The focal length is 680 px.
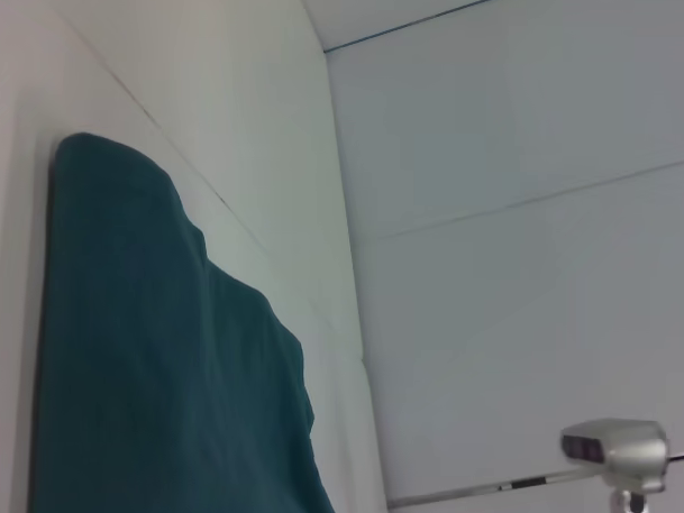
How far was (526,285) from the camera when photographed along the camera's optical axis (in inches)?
36.66

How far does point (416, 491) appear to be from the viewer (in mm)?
872

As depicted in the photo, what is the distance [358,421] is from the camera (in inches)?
32.80

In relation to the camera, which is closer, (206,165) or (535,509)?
(206,165)

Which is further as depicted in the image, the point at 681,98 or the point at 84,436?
the point at 681,98

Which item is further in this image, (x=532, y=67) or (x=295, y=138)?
(x=532, y=67)

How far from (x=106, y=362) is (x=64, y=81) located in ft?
0.543

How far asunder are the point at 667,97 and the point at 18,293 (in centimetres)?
94.5

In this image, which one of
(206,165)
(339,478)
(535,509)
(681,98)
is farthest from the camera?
(681,98)

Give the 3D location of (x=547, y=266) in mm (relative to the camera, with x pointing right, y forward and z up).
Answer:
(278, 932, -14)

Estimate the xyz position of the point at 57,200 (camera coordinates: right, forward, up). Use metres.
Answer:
(-0.134, 0.324, 0.026)

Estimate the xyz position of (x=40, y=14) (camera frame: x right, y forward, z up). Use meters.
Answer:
(-0.158, 0.363, 0.128)

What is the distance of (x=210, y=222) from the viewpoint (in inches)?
20.42

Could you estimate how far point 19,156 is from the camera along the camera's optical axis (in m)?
0.314

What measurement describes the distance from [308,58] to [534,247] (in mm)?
446

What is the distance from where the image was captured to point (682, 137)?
951 mm

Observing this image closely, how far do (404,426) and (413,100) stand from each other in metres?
0.527

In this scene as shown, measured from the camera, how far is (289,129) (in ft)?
2.742

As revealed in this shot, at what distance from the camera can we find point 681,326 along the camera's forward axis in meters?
0.852

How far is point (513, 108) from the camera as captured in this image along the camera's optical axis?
1054 millimetres

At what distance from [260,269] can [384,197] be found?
49.1 centimetres

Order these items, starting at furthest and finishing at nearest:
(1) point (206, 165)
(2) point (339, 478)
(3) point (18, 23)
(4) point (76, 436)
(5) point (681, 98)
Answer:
1. (5) point (681, 98)
2. (2) point (339, 478)
3. (1) point (206, 165)
4. (3) point (18, 23)
5. (4) point (76, 436)

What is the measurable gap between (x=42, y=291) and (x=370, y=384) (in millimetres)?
683
